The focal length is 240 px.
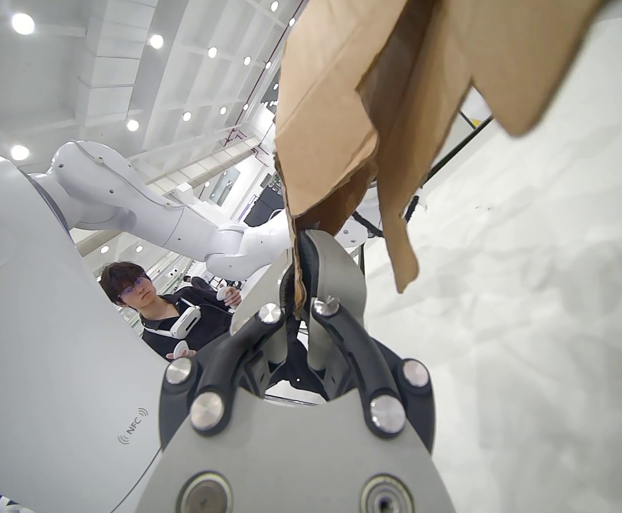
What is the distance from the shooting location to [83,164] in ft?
1.083

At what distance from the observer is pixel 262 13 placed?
4.360 metres

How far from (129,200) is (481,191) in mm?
572

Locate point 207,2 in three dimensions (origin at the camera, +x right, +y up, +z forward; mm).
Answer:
(-1620, 3985, 3282)

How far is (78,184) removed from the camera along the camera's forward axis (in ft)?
1.064

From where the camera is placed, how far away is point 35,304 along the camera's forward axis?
0.710 feet

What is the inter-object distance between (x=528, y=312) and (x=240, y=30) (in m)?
6.187

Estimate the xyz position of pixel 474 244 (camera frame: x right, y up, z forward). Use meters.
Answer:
(0.221, 0.016, 0.322)

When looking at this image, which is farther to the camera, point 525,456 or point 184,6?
point 184,6

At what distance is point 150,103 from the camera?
11.801 feet

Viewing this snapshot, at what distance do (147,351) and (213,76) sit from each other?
18.767ft

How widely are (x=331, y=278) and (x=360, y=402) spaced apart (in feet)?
0.147

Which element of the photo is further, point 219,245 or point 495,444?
point 219,245

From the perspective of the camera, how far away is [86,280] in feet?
0.899

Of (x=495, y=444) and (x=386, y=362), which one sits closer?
(x=386, y=362)

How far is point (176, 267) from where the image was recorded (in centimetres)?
433.2

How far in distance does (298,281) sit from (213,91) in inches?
236.03

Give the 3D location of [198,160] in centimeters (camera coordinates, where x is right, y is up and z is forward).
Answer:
(-259.5, 218.9, 524.6)

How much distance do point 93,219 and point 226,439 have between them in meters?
0.478

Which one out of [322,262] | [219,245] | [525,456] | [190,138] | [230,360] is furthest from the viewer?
[190,138]

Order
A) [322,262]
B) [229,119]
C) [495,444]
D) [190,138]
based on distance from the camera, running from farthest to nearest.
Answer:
[229,119] > [190,138] > [495,444] > [322,262]

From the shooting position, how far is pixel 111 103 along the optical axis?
3148 mm

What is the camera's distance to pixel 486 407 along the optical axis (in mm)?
207
